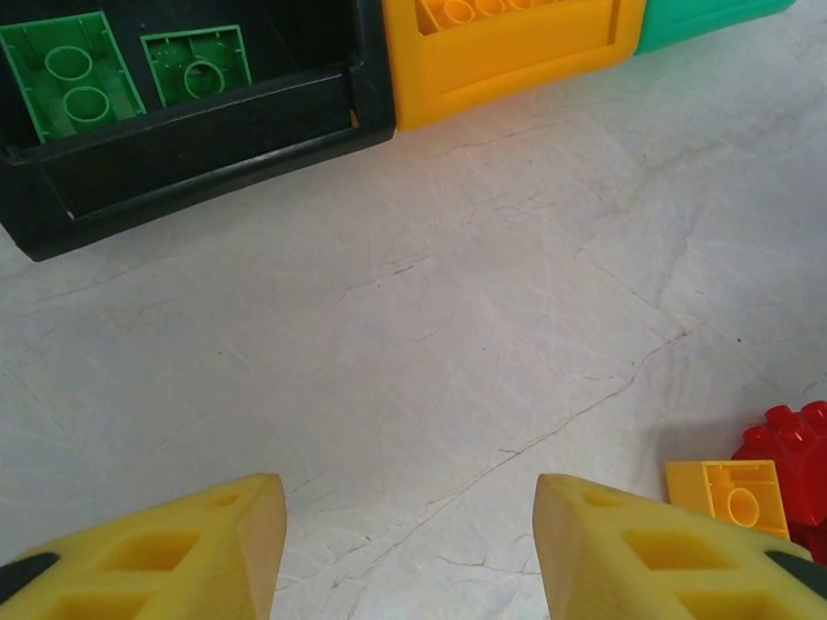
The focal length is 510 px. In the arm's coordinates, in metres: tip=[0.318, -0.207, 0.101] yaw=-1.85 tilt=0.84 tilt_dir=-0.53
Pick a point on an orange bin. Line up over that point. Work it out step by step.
Orange bin: at (463, 54)
Going straight down, the gripper lands at: (345, 501)
Error right in the image ≈ 0.030 m
Error up in the image ≈ 0.147 m
Image right, in the arm's axes = (cos(yaw), sin(yaw)) = (cos(-1.85), sin(-1.85)) = (-0.276, -0.961)
Image up, in the arm's axes = (-sin(yaw), cos(yaw)) = (0.961, -0.276)
Move = error right · image right + error up · image up = 0.030 · (-0.276, -0.961) + 0.147 · (0.961, -0.276) = (0.133, -0.069) m
New position = tip + move = (0.318, -0.207) + (0.133, -0.069) = (0.451, -0.276) m
Distance to move = √(0.133² + (-0.069)²) = 0.150 m
Lined up to begin with (within 0.02 m)? 0.150 ≥ 0.02, so no
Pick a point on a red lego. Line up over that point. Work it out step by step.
Red lego: at (791, 438)
Going straight down, the gripper lands at: (345, 501)
Error right in the image ≈ 0.164 m
Error up in the image ≈ 0.020 m
Image right, in the arm's axes = (cos(yaw), sin(yaw)) = (cos(-1.85), sin(-1.85)) = (-0.276, -0.961)
Image up, in the arm's axes = (-sin(yaw), cos(yaw)) = (0.961, -0.276)
Move = error right · image right + error up · image up = 0.164 · (-0.276, -0.961) + 0.020 · (0.961, -0.276) = (-0.026, -0.163) m
New position = tip + move = (0.318, -0.207) + (-0.026, -0.163) = (0.292, -0.370) m
Distance to move = √((-0.026)² + (-0.163)²) = 0.165 m
Lined up to begin with (within 0.02 m)? 0.165 ≥ 0.02, so no
